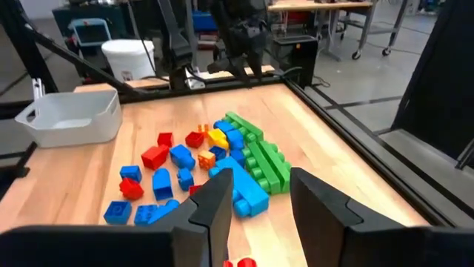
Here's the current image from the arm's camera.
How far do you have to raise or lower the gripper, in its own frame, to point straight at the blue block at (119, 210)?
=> 8.0 inches down.
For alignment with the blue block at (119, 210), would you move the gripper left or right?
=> Left.
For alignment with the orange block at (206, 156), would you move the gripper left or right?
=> Left.
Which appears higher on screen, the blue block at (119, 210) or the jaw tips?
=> The jaw tips.
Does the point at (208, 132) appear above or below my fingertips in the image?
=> Above.
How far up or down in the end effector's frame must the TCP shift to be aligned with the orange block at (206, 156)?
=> 6.3 inches down.
